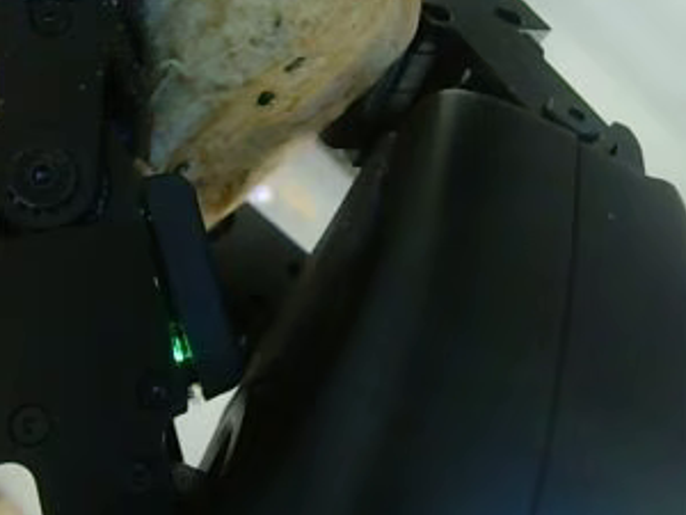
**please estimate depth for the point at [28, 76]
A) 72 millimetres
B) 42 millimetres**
A

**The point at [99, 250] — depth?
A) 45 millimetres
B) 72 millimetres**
B

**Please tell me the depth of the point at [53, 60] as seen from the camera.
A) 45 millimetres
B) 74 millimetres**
B

